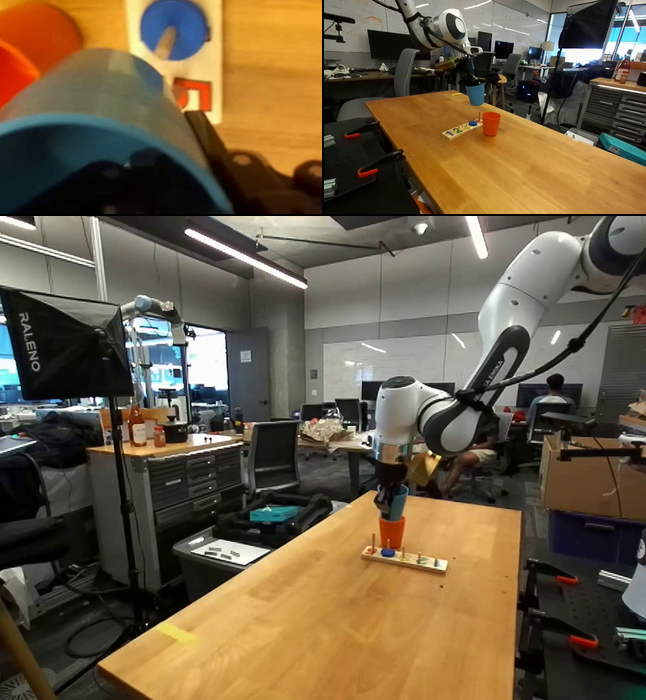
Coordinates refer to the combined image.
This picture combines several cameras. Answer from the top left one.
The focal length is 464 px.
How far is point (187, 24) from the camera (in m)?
0.254
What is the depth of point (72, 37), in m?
0.283
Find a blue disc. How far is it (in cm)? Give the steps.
Pixel: (174, 17)
Opposite edges: (149, 3), (197, 51)
Apparent span = √((197 − 149)² + (51 − 3)²) = 68 px
Actual span ≈ 3.8 cm
Depth = focal length × actual span ÷ apparent span = 464 × 3.8 ÷ 68 = 25.9 cm
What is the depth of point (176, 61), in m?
0.278
